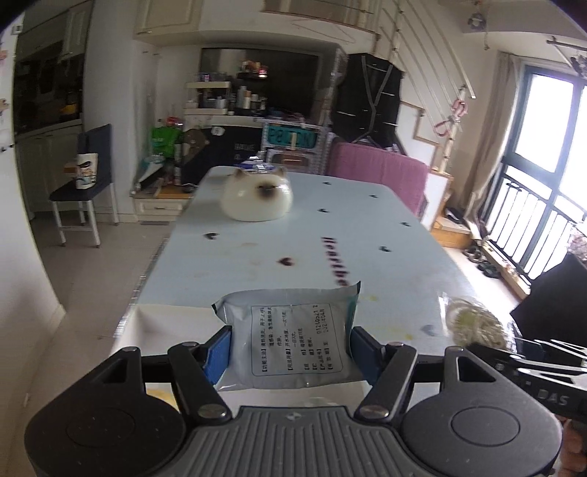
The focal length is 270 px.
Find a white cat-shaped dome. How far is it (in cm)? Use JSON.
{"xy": [256, 198], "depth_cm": 59.7}
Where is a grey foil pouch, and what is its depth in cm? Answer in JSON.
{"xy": [289, 337], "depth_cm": 14.1}
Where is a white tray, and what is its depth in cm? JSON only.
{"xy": [176, 323], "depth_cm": 32.4}
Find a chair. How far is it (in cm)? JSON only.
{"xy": [67, 193], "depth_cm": 132.3}
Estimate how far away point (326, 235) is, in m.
0.630
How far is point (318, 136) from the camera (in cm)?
174.7
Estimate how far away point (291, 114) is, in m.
1.830
